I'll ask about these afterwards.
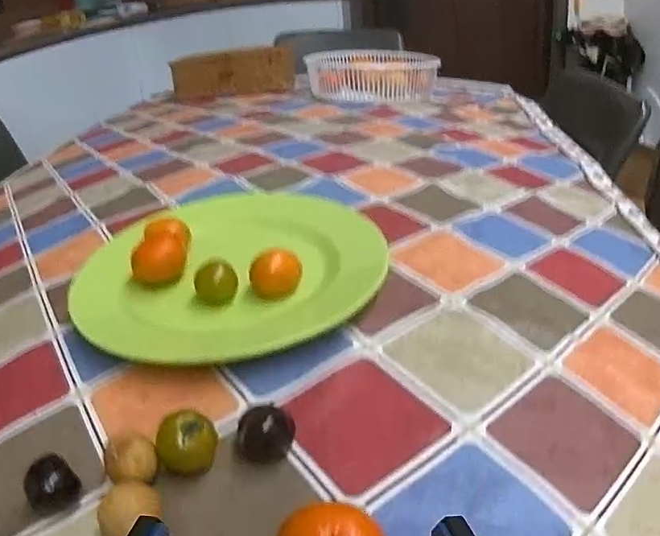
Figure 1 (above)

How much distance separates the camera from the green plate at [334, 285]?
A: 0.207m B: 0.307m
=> B
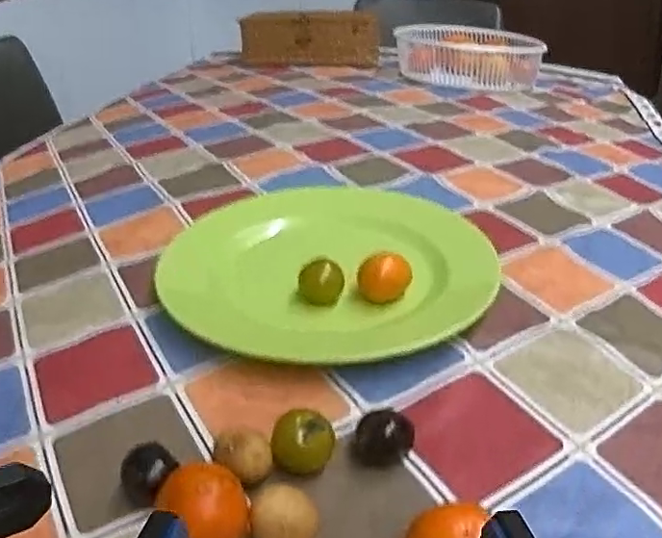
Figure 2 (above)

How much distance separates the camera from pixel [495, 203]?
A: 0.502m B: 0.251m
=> A
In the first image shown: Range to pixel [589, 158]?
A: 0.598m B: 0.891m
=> A
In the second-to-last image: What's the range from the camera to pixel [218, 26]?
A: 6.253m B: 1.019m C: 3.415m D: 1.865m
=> D
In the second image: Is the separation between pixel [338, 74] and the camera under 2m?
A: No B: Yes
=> B
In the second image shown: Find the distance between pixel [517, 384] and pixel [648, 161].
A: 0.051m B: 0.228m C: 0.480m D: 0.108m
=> C
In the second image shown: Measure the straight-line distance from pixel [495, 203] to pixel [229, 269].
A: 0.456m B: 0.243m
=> B
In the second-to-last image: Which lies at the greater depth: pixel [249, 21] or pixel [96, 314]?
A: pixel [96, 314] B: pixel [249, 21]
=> B
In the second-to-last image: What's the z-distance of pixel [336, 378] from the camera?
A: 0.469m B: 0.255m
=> B
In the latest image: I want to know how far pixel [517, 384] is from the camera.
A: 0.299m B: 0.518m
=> A
